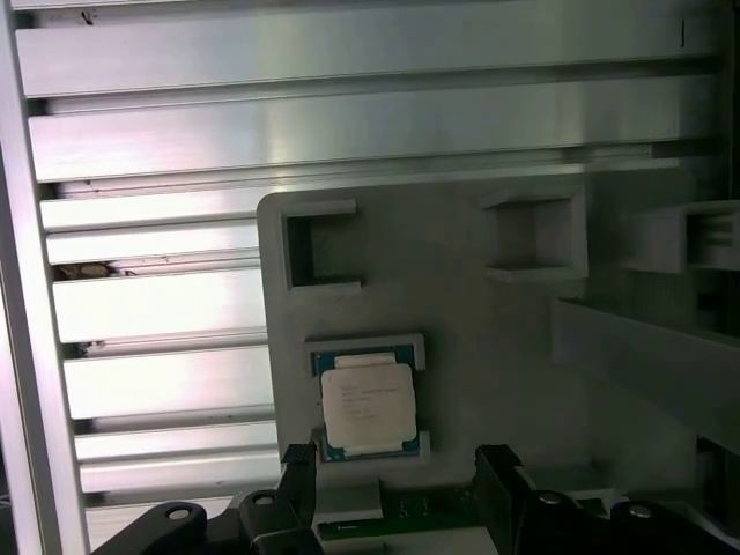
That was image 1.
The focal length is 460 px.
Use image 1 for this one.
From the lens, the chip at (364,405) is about 8.4 inches away.
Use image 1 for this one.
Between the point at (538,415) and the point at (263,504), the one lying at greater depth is the point at (538,415).
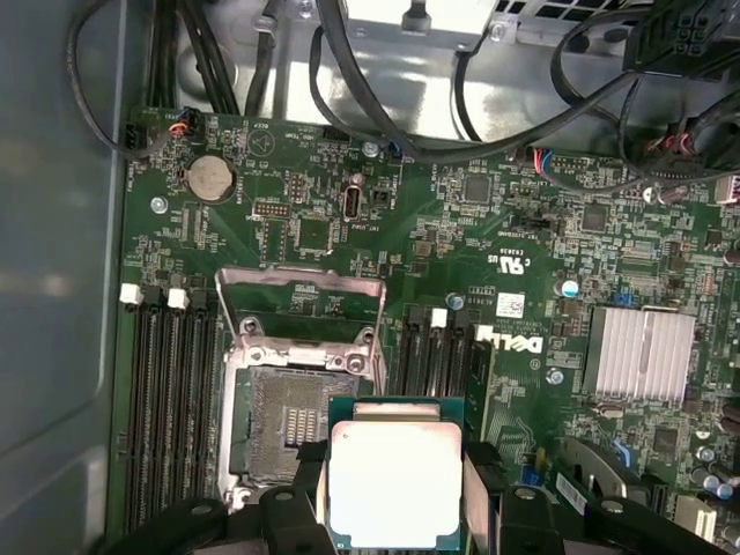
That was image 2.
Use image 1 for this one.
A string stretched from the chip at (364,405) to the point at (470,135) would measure 5.5 inches.
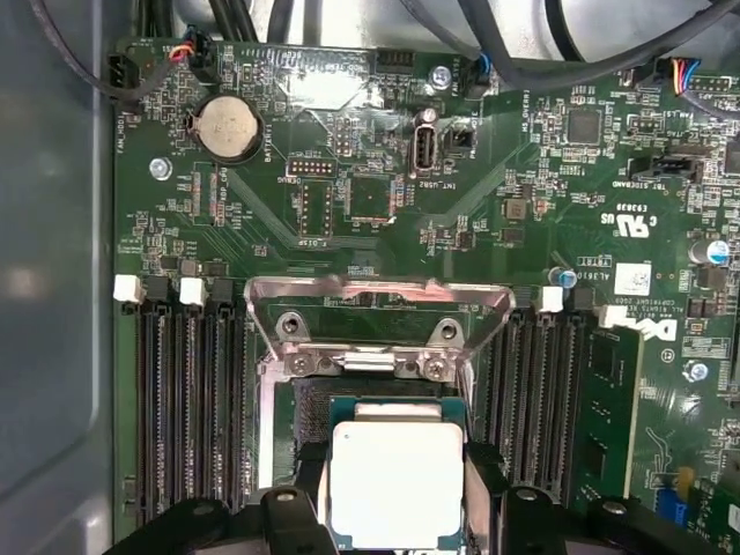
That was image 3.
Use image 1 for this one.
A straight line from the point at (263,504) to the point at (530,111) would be 8.2 inches long.
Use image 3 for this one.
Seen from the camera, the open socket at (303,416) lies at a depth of 6.4 inches.
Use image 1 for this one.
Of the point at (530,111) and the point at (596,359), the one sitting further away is the point at (530,111).
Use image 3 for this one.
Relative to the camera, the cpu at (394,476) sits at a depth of 5.7 inches.
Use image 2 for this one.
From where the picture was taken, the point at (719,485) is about 8.9 inches away.
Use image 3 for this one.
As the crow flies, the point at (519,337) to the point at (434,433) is 1.9 inches.
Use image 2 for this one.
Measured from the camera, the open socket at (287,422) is 8.7 inches away.
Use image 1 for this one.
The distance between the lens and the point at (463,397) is 9.1 inches.
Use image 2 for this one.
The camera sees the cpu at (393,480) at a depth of 5.7 inches.
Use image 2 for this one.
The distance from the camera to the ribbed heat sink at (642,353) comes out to 8.4 inches.
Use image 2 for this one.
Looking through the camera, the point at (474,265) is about 8.7 inches away.
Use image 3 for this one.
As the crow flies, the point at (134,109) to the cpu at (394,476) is 5.9 inches.
